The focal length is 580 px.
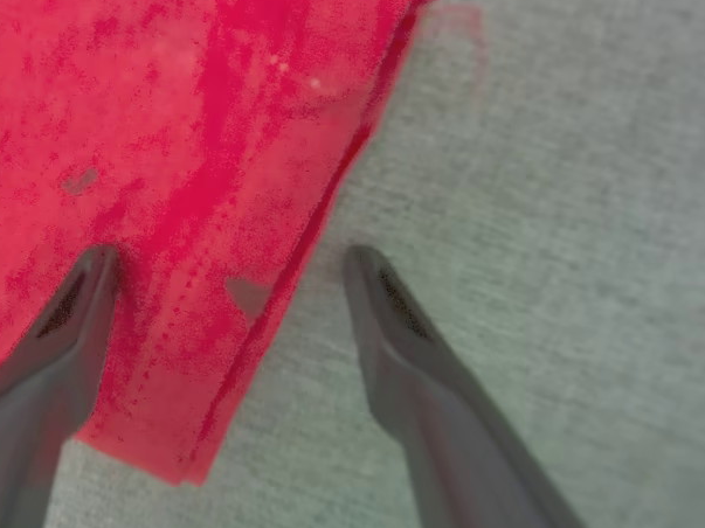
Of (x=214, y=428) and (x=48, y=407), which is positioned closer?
(x=48, y=407)

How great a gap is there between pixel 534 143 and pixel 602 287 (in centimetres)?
2.9

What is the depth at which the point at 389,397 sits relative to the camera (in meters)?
0.087

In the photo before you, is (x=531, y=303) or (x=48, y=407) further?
(x=531, y=303)

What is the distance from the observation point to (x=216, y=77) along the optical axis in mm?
95

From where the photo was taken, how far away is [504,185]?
0.108 m

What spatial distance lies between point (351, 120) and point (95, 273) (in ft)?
0.168

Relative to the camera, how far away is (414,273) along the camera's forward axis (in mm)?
108

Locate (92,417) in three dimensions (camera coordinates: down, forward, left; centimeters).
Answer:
(3.0, 10.4, 5.0)

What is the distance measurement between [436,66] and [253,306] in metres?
0.054

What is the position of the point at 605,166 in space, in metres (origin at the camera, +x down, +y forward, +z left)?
(-0.018, 0.110, -0.043)

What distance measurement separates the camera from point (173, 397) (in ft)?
0.345

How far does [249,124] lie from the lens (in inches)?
3.79

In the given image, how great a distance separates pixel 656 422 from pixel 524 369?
0.026 m

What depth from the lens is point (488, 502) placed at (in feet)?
0.233

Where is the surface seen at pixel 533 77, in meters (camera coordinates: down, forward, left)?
(-0.033, 0.106, -0.031)

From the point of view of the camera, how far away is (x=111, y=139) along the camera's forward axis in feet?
0.313

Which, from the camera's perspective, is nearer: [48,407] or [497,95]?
[48,407]

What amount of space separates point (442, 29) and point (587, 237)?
0.045 metres

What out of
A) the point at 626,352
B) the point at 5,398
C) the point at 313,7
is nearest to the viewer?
the point at 5,398

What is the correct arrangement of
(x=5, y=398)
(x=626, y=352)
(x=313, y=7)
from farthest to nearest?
(x=626, y=352) → (x=313, y=7) → (x=5, y=398)

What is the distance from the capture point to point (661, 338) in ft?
0.380

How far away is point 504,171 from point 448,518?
60 mm
